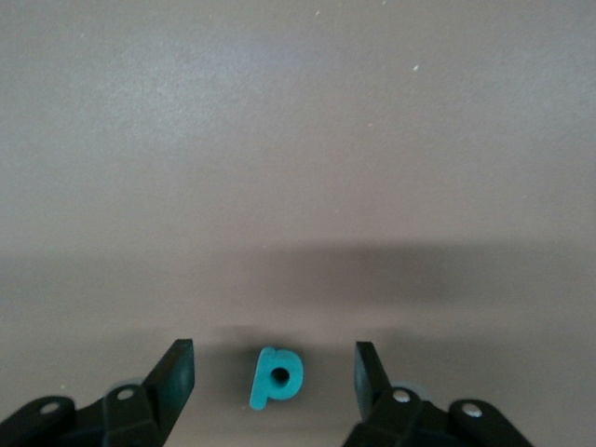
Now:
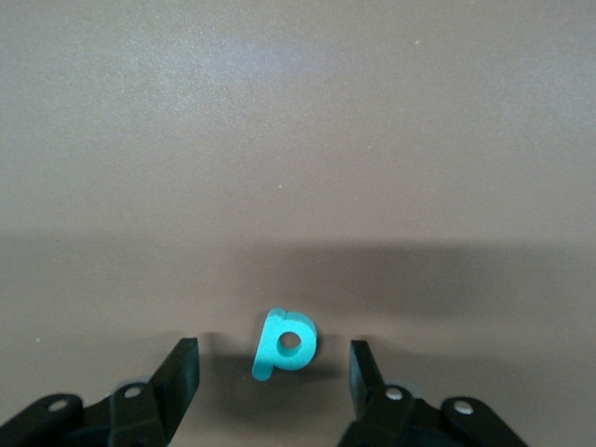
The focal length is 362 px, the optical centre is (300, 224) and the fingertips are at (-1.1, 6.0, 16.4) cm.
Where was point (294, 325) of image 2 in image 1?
[283, 361]
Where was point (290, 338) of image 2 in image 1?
[280, 373]
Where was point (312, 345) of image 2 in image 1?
[299, 377]
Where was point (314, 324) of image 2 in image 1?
[300, 356]
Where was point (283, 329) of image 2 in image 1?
[274, 365]
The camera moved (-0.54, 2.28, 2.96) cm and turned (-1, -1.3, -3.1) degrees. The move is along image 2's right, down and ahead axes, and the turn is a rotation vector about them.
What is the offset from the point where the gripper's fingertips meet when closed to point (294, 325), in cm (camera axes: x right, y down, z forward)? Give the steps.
Same point in image 1: (283, 361)
Lens distortion: small
Without the rotation = (283, 361) rotated by (1, 1.3, 3.1) degrees = (284, 353)
Parallax in y = 353 - 325 = 28 px
Pixels from centre = 353 - 224 = 129 px
Depth = (focal length · move down - pixels from centre · move ahead) / parallax = (362 · 2.28 - 129 · 2.96) / 28 = (825.36 - 381.84) / 28 = 443.52 / 28 = 15.8 cm
Right of the camera = (x - centre x) · depth / focal length = (294 - 300) · 15.8 / 362 = -0.3 cm
Down from the camera = (y - centre y) · depth / focal length = (325 - 224) · 15.8 / 362 = 4.4 cm
Offset = (right, down, depth) - fingertips = (-0.3, 4.4, 15.8) - (-1.1, 6.0, 16.4) = (0.8, -1.6, -0.6) cm
Between the fingers? maybe
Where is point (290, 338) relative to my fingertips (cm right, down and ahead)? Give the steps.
Same point in image 1: (280, 373)
Lens distortion: small
Without the rotation = (280, 373) rotated by (1, 1.3, 3.1) degrees = (281, 364)
Parallax in y = 364 - 338 = 26 px
Pixels from centre = 364 - 224 = 140 px
Depth = (focal length · move down - pixels from centre · move ahead) / parallax = (362 · 2.28 - 140 · 2.96) / 26 = (825.36 - 414.4) / 26 = 410.96 / 26 = 15.8 cm
Right of the camera = (x - centre x) · depth / focal length = (290 - 300) · 15.8 / 362 = -0.4 cm
Down from the camera = (y - centre y) · depth / focal length = (338 - 224) · 15.8 / 362 = 5.0 cm
Offset = (right, down, depth) - fingertips = (-0.4, 5.0, 15.8) - (-1.1, 6.0, 16.4) = (0.7, -1.0, -0.6) cm
Between the fingers? maybe
